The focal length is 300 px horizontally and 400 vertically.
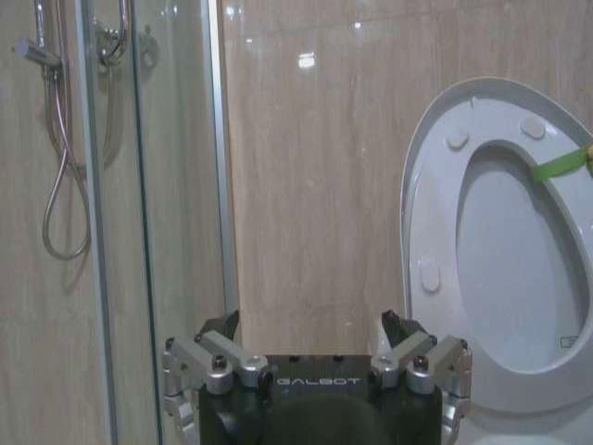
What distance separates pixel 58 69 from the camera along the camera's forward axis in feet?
2.91

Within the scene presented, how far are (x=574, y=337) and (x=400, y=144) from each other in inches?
19.58

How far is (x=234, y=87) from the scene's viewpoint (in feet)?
2.94

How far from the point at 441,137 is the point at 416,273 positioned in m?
0.20

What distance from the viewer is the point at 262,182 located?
0.91m

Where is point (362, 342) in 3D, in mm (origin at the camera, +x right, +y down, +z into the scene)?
(185, 249, 867)

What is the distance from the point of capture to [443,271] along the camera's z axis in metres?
0.50

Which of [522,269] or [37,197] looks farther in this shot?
[37,197]

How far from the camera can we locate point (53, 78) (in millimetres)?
883

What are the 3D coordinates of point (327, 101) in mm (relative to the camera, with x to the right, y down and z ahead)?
(85, -276, 883)

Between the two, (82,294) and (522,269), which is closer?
(522,269)

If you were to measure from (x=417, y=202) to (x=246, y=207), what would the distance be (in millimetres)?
522

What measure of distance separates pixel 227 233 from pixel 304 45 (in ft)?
1.52

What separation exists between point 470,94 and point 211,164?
0.64m

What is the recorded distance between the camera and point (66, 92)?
2.940 ft

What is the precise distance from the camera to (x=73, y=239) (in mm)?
927

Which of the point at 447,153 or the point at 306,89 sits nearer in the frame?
the point at 447,153

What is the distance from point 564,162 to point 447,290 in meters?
0.26

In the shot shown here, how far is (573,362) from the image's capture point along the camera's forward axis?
18.40 inches

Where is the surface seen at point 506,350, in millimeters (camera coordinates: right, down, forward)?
(370, 165, 531)

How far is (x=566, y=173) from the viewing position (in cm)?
50.7
